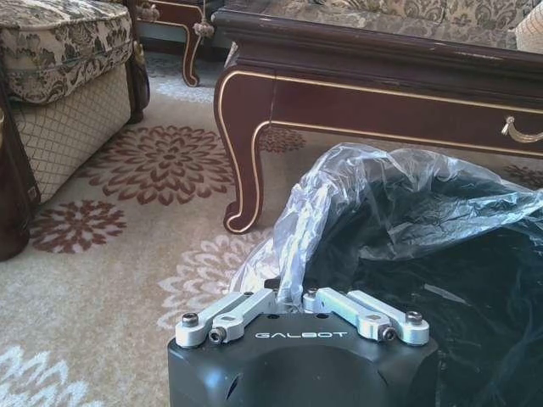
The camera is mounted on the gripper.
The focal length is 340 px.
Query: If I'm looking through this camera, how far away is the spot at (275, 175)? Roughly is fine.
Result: The spot at (275, 175) has a depth from the camera of 1.17 m.
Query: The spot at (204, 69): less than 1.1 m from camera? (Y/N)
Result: N
